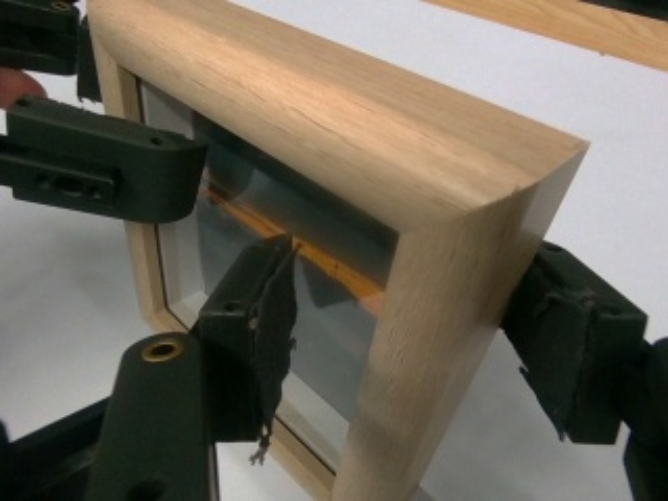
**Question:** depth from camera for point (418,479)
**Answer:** 0.11m.

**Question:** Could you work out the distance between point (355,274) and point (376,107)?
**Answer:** 0.03m.

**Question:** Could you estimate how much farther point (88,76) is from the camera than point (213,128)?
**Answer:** 0.04m.

